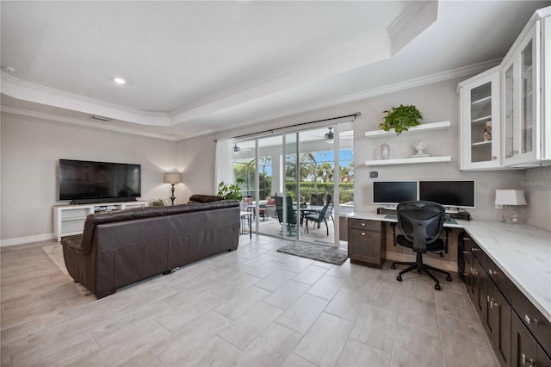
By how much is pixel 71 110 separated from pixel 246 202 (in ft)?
14.0

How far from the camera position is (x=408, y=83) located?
3283 millimetres

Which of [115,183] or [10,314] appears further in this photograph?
[115,183]

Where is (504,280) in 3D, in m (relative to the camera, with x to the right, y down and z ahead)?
(1.36, 0.57, 1.31)

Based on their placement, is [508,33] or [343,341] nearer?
[343,341]

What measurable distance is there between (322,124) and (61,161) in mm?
5631

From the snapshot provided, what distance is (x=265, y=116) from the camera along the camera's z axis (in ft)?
16.1

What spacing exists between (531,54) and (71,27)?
4.35 metres

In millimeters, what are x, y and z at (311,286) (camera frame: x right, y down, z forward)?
(426, 1227, 2631)

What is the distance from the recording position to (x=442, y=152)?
10.1ft

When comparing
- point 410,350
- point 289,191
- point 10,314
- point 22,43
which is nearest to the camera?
point 410,350

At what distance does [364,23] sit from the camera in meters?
2.39

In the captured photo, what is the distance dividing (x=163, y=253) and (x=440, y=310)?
10.3 feet

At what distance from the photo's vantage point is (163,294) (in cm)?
246

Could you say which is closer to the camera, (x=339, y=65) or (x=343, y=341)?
(x=343, y=341)

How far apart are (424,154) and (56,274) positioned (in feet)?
17.3

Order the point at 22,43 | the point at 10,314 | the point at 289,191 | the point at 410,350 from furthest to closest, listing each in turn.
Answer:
the point at 289,191, the point at 22,43, the point at 10,314, the point at 410,350

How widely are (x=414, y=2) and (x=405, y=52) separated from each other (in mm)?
504

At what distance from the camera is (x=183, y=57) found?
3.07m

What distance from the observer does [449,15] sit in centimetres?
198

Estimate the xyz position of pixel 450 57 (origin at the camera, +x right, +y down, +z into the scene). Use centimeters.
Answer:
(210, -151, 264)

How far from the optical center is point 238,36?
8.59 ft

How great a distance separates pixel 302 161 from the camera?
4.65 m
